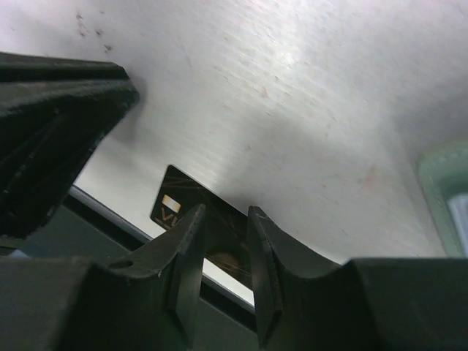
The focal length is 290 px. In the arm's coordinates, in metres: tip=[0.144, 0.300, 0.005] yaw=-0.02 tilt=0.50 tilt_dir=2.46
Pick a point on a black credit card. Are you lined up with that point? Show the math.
Black credit card: at (227, 248)
Going straight down, the gripper lands at: (231, 204)
Offset right in the picture: about -0.002 m
Offset up in the picture: about -0.036 m
Picture right, in the arm's axes = (cos(yaw), sin(yaw)) = (cos(-0.02), sin(-0.02)) = (1.000, -0.020)
Picture up, in the arm's axes = (-sin(yaw), cos(yaw)) = (0.020, 1.000)
Move = offset right * picture right + offset up * picture up = -0.002 * (1.000, -0.020) + (-0.036) * (0.020, 1.000) = (-0.003, -0.036) m
Goal = tip + move = (0.144, 0.300) + (-0.003, -0.036) = (0.141, 0.264) m
Distance to move = sqrt((-0.003)^2 + (-0.036)^2) = 0.036 m
Lined up (within 0.02 m)? 0.036 >= 0.02, so no
